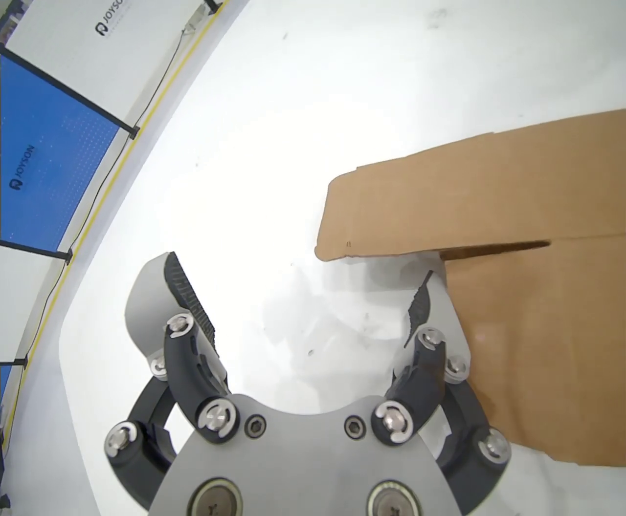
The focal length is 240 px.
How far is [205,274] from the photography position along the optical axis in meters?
0.22

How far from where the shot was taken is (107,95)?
179.5 centimetres

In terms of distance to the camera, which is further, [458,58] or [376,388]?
[458,58]

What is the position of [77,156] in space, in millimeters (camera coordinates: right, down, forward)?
(-1928, -915, 1850)

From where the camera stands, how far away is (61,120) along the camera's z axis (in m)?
1.66

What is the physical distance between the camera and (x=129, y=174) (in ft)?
6.05

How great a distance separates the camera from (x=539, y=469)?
0.09m

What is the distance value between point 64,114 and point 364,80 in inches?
103.57

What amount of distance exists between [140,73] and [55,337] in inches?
95.68

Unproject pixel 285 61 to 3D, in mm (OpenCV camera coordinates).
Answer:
(-21, -220, 244)

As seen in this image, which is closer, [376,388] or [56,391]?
[376,388]

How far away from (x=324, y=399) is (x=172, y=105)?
7.737 ft

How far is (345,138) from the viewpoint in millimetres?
183

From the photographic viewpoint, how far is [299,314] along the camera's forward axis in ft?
0.55

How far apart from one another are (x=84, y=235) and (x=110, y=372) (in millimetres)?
2589

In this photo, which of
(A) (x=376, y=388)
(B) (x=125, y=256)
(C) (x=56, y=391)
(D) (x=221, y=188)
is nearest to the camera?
(A) (x=376, y=388)

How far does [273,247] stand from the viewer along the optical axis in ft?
0.63

